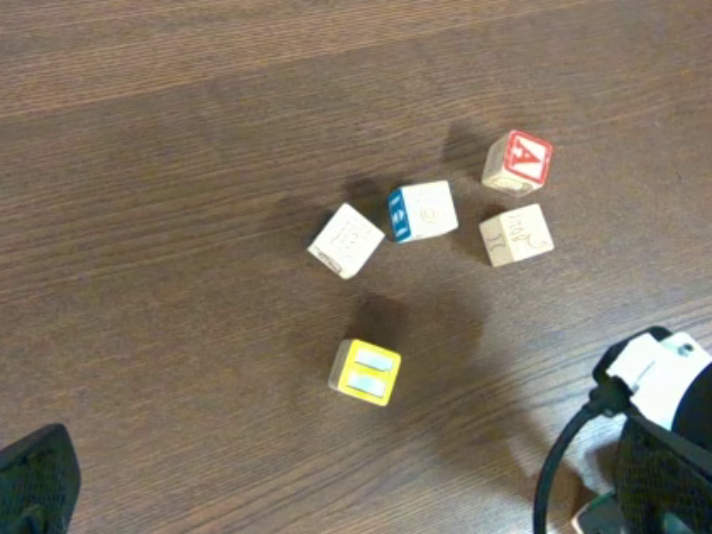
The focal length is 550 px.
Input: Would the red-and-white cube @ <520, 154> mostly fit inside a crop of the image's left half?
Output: no
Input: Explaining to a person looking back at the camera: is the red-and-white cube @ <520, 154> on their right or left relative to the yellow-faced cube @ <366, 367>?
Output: left
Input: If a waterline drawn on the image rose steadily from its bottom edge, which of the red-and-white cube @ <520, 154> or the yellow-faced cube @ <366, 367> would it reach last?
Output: the red-and-white cube
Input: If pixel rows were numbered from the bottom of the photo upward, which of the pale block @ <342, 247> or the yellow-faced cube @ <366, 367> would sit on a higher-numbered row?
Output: the pale block
